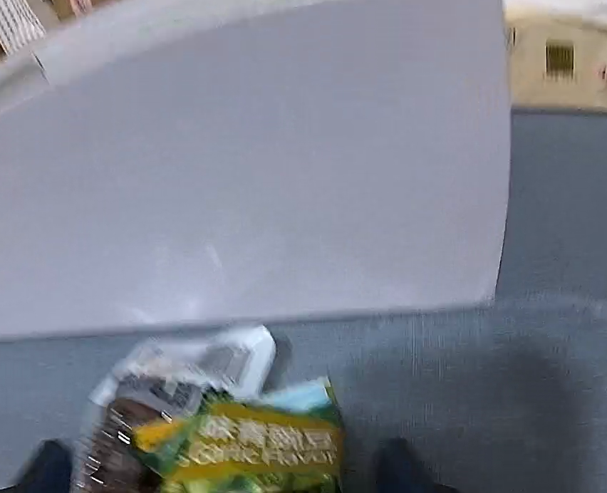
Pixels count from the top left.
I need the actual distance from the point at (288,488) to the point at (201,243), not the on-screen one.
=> Roughly 85 millimeters
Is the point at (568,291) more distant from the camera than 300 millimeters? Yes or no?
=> No
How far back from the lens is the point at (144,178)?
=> Roughly 129 millimeters
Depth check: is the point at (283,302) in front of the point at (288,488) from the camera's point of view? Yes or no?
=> No
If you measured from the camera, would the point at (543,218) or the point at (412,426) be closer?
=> The point at (412,426)
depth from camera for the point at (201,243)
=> Roughly 146 millimeters
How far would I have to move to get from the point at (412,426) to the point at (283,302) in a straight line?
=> Roughly 66 millimeters
